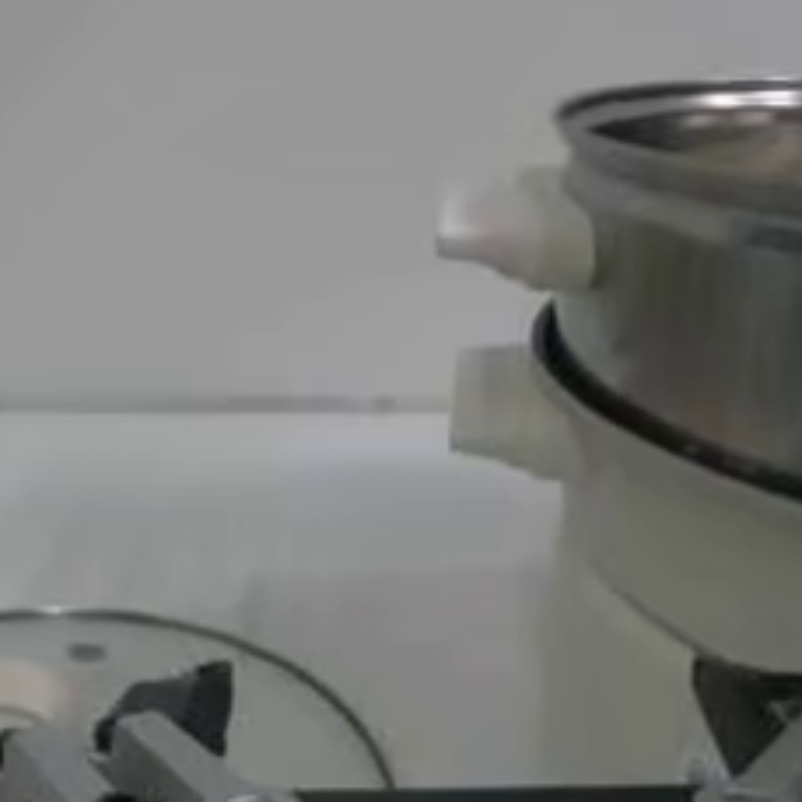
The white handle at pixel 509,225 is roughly 4.3 cm across.
